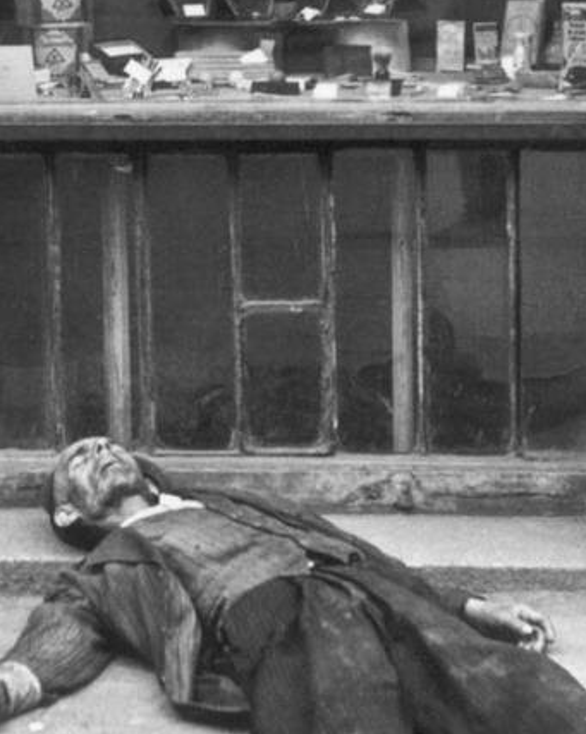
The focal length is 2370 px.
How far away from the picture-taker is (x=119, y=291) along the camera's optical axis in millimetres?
6516

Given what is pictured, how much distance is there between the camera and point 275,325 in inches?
254

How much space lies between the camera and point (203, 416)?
258 inches

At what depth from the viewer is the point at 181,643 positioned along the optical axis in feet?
17.1

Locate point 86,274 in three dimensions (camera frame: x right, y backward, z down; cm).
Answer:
(-57, -651, -26)

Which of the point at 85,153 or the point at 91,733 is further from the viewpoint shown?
the point at 85,153

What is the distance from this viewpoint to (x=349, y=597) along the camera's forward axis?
505 cm

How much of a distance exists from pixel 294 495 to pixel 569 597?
841mm

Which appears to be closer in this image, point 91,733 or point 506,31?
point 91,733

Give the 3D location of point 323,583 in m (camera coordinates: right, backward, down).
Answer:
(0.07, -5.10, 0.47)

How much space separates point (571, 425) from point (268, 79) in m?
1.25

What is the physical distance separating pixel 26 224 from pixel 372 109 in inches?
39.6

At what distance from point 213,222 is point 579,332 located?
104cm

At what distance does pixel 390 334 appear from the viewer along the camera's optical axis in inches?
254

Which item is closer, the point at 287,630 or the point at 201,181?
the point at 287,630

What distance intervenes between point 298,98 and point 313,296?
54 cm

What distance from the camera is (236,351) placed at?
648 centimetres

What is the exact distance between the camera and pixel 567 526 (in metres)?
6.34

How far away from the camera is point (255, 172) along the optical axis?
6397 millimetres

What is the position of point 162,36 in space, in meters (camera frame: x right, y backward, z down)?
(-0.36, -6.54, -0.91)

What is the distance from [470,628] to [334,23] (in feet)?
6.91
